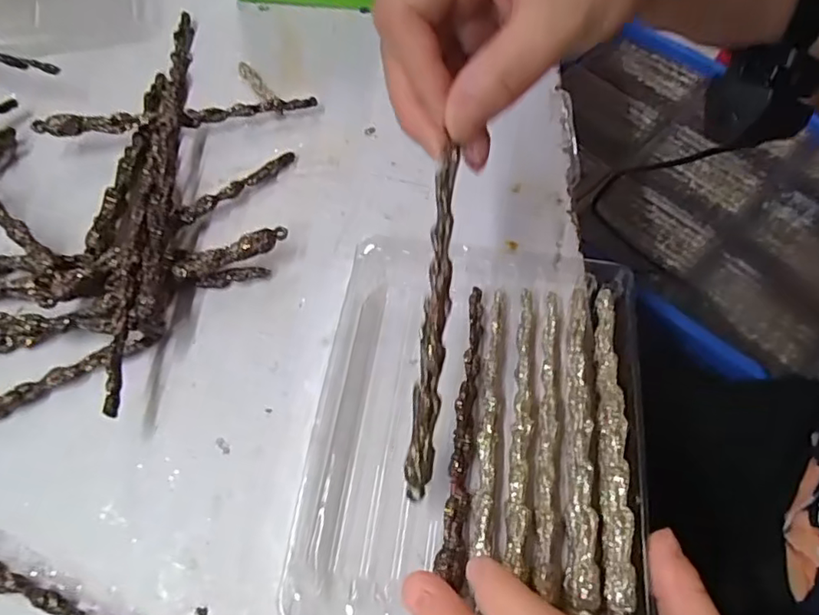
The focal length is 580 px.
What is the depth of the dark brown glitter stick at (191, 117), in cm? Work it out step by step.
Edge pixels: (31, 126), (314, 107)
Physical size ≈ 16.7 cm
Apparent size = sqrt((314 - 31)^2 + (126 - 107)^2) = 284 px
Depth = focal length * physical size / apparent size = 580 * 16.7 / 284 = 34.1 cm
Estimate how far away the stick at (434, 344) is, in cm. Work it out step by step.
Edge pixels: (454, 144), (416, 500)
Physical size ≈ 14.4 cm
Apparent size = sqrt((454 - 416)^2 + (500 - 144)^2) = 358 px
Depth = focal length * physical size / apparent size = 580 * 14.4 / 358 = 23.3 cm
